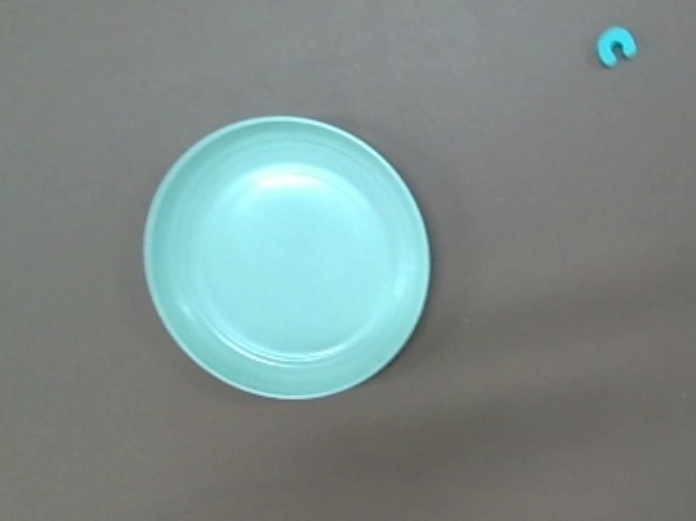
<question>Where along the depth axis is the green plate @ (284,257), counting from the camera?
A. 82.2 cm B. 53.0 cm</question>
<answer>B.</answer>
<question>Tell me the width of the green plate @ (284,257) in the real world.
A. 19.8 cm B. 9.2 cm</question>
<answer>A.</answer>
